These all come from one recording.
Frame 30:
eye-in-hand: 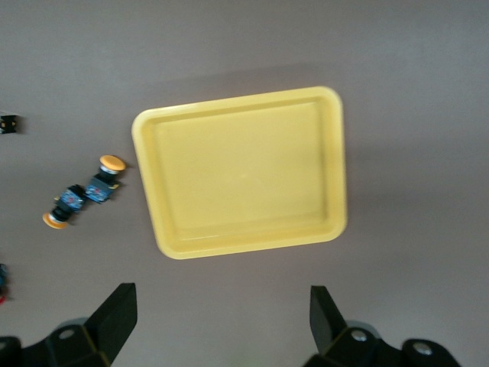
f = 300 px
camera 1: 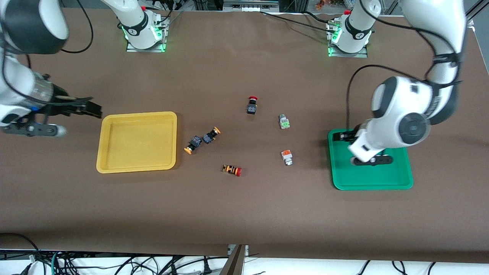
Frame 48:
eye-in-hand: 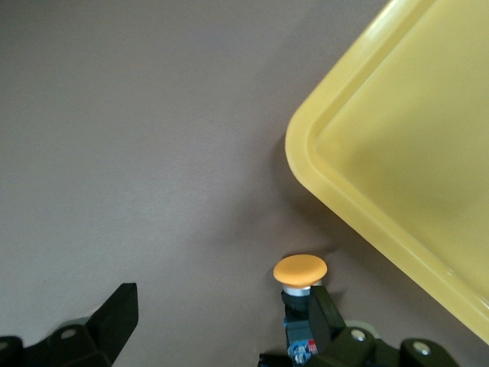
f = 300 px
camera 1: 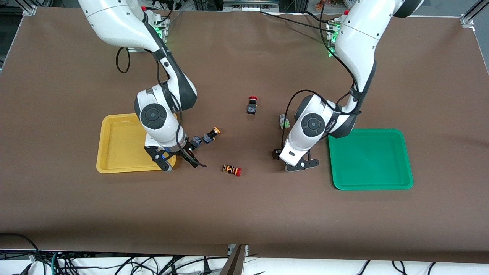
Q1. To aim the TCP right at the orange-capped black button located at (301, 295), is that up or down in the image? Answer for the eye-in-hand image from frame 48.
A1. Shift down, then it points at the orange-capped black button located at (301, 295).

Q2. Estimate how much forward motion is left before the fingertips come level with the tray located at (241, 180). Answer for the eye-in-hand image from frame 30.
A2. Roughly 36.2 cm.

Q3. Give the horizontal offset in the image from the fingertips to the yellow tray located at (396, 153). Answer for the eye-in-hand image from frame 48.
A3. Close to 12.4 cm right.

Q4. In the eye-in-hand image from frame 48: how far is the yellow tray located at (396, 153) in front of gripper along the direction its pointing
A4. It's 6.4 cm.

